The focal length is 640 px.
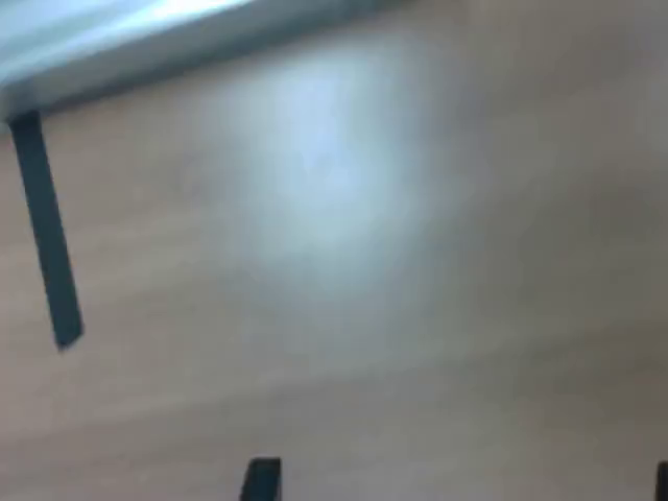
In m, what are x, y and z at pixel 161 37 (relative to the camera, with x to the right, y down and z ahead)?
(-0.102, -0.127, 0.381)

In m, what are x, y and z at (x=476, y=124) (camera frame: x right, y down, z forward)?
(0.084, -0.075, 0.375)

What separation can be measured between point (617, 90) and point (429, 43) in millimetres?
108

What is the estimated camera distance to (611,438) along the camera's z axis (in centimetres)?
36.7

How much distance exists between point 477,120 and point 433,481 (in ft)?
0.716

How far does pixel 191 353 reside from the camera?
1.377ft

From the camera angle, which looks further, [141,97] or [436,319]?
[141,97]

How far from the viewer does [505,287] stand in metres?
0.376

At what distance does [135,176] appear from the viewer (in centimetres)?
42.3

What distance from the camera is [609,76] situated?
35.9cm

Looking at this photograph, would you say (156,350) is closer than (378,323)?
No

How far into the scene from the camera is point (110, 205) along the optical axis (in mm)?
427

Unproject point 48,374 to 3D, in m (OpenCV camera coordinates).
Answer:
(-0.195, 0.084, 0.442)

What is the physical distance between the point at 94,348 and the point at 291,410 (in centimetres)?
14.2

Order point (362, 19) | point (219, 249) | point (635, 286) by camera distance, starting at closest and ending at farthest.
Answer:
point (635, 286)
point (362, 19)
point (219, 249)

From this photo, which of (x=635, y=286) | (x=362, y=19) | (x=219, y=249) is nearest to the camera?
(x=635, y=286)

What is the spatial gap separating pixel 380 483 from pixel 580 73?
270mm

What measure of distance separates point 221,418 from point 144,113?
0.205m

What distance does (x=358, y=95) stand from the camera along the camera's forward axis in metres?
0.389

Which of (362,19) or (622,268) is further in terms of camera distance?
(362,19)

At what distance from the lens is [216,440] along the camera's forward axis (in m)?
0.418

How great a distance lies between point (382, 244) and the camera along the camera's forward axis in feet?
1.278

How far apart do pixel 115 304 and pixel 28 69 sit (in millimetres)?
155
